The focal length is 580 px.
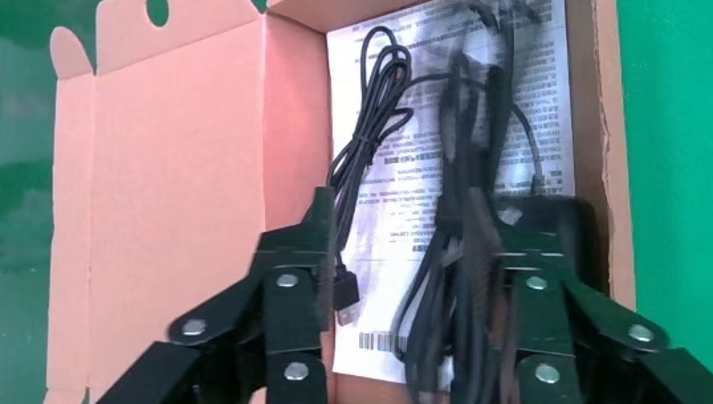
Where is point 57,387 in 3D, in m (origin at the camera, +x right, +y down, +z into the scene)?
(-0.222, 0.138, 0.432)

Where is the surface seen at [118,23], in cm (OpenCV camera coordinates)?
(-16.1, -12.1, 39.1)

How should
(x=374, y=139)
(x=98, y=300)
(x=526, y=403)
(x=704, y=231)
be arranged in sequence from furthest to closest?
1. (x=98, y=300)
2. (x=374, y=139)
3. (x=704, y=231)
4. (x=526, y=403)

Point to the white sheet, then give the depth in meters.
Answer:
(541,70), 0.252 meters

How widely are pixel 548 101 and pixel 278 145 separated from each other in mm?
140

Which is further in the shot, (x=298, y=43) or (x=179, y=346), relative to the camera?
(x=298, y=43)

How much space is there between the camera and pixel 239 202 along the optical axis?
316mm

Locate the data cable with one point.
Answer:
(461, 269)

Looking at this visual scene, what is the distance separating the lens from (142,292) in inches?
14.54

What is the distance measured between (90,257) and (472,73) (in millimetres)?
297

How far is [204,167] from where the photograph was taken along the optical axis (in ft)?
1.095

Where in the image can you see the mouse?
(567,229)

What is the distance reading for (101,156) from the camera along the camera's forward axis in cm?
40.3

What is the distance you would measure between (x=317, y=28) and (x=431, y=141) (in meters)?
0.096

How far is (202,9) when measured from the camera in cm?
33.6

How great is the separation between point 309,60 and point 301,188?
73 millimetres

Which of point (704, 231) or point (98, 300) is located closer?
point (704, 231)

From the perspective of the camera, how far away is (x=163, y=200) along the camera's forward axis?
14.10 inches

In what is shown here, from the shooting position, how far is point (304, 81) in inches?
12.68

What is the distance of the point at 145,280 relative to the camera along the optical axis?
0.368 m
